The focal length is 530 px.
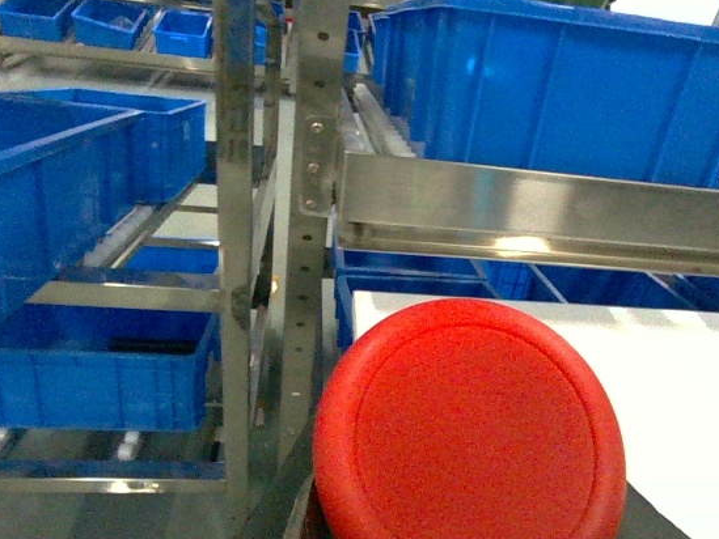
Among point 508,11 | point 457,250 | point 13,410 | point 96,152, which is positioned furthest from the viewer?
point 13,410

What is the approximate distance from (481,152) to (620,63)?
0.152 metres

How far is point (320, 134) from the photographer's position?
2.065 feet

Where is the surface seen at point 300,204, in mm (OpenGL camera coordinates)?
(-75, 83, -678)

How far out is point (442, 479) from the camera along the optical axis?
6.3 cm

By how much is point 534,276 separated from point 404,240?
823mm

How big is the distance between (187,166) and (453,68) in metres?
0.773

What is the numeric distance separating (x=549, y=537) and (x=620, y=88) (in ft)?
1.788

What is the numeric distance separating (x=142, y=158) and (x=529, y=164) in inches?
27.46

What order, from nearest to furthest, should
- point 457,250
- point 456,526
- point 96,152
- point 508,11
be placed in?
point 456,526 < point 508,11 < point 457,250 < point 96,152

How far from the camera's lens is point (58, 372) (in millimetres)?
937

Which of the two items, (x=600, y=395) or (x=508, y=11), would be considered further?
(x=508, y=11)

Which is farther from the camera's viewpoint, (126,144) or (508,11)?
(126,144)

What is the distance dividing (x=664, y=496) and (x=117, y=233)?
821 mm

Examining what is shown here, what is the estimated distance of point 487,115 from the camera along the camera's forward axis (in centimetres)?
51.4

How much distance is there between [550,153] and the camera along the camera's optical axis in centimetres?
53.5

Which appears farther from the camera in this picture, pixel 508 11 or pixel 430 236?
pixel 430 236

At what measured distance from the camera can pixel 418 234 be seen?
56.7cm

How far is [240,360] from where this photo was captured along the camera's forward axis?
30.77 inches

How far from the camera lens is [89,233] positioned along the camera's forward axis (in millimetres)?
778

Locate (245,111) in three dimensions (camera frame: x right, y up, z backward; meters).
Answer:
(-0.128, 0.178, -0.601)

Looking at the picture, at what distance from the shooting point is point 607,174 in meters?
0.549

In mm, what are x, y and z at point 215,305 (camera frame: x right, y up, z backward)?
(-196, -49, -728)
